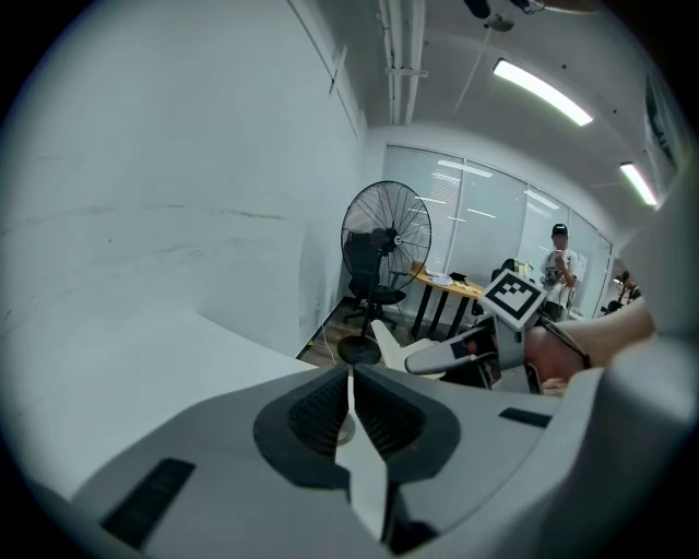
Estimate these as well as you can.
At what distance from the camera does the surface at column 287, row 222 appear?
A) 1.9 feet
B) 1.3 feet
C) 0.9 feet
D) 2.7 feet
D

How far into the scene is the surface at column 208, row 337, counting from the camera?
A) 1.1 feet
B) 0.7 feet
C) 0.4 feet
A

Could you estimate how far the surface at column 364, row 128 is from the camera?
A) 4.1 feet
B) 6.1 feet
B

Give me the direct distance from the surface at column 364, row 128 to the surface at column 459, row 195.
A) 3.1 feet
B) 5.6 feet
B

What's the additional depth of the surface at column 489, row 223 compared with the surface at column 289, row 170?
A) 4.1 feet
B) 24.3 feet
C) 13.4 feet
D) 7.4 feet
A

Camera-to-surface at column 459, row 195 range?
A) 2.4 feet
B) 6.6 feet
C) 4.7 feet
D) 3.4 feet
B

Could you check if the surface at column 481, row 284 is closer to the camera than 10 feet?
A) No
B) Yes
B

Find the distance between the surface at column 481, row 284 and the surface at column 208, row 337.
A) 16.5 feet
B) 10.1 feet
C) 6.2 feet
B

